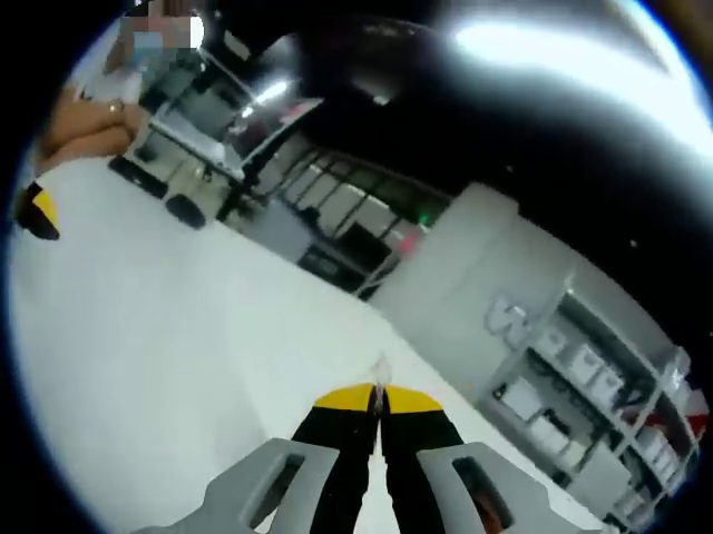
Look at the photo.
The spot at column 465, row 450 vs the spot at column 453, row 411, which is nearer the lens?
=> spot at column 465, row 450
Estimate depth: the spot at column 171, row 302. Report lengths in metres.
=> 0.19
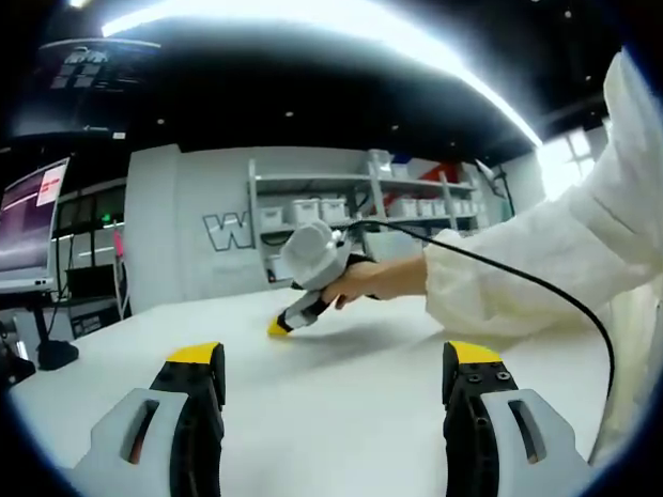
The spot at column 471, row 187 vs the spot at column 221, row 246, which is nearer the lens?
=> spot at column 221, row 246
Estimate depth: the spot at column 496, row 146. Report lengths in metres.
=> 3.87
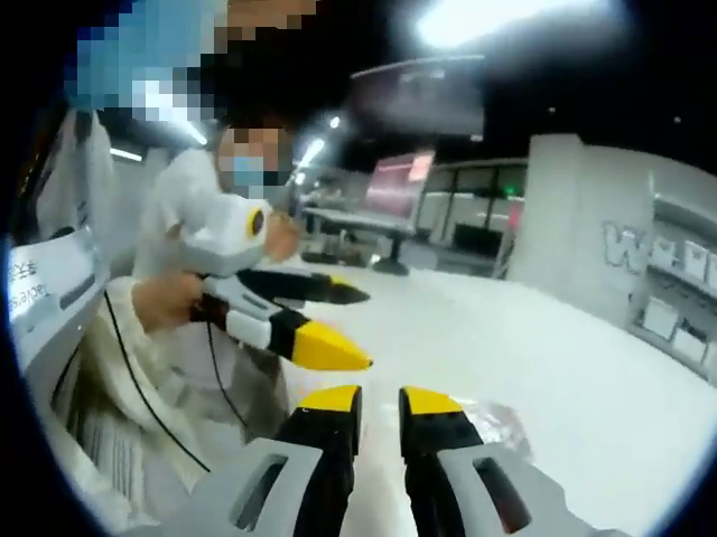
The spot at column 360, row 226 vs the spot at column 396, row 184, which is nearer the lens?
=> spot at column 360, row 226
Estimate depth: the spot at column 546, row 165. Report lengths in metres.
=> 2.11
